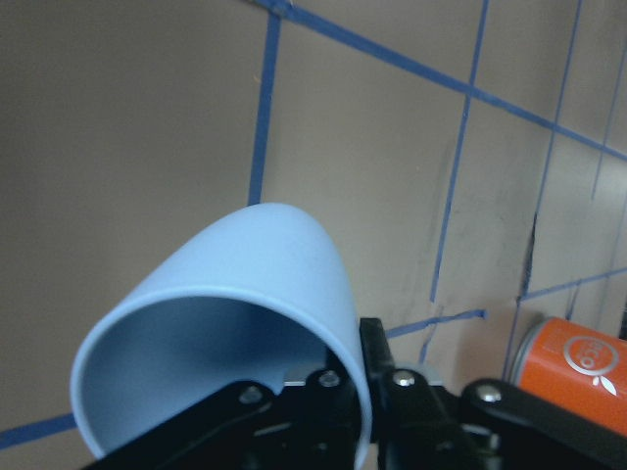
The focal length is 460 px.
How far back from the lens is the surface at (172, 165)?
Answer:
Estimated at 10.0in.
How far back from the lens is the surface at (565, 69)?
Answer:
Estimated at 23.1in.
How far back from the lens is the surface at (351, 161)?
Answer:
Estimated at 13.9in.
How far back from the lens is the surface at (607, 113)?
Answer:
Estimated at 29.1in.
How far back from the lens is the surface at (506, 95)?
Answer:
Estimated at 19.6in.
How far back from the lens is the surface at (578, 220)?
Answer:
Estimated at 29.9in.
